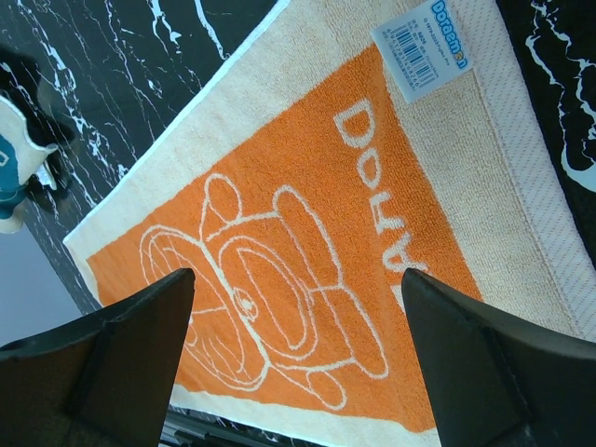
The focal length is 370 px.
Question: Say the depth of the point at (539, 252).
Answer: ~17.8 cm

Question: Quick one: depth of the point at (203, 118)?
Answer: ~28.5 cm

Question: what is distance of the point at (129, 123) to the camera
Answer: ~35.7 cm

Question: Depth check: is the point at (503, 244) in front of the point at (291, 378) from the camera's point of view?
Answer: yes

